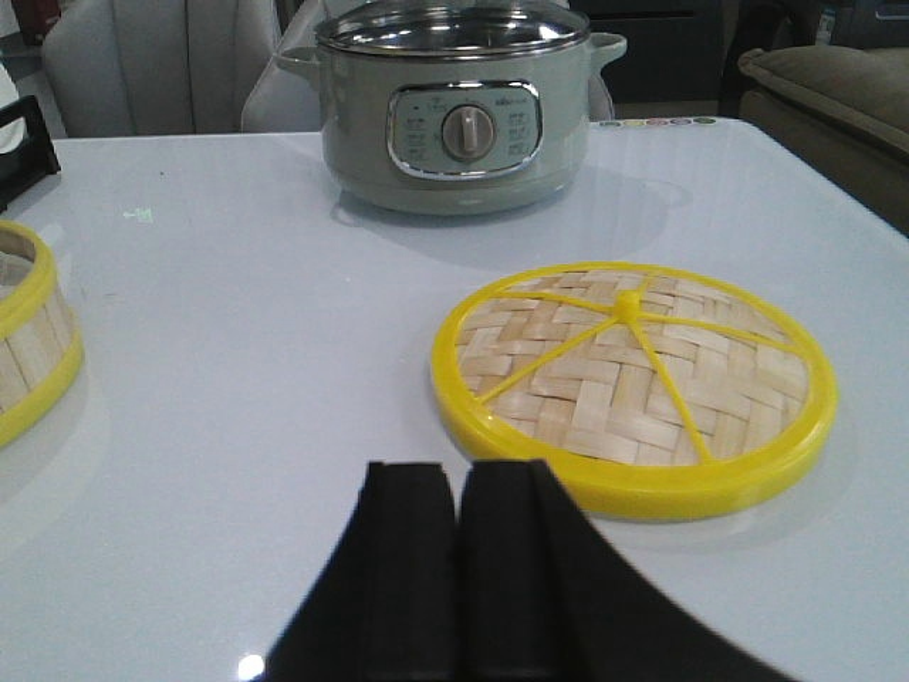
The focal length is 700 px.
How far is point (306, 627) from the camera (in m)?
0.077
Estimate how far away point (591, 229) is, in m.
0.588
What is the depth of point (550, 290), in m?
0.438
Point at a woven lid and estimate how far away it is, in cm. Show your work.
Position in the image: (639, 384)
Edge pixels: (431, 371), (834, 411)
Size in pixels = √((834 - 431)² + (411 - 371)²) = 405 px
Physical size ≈ 20.5 cm
Distance = focal length × physical size / size in pixels = 700 × 20.5 / 405 = 35.4 cm
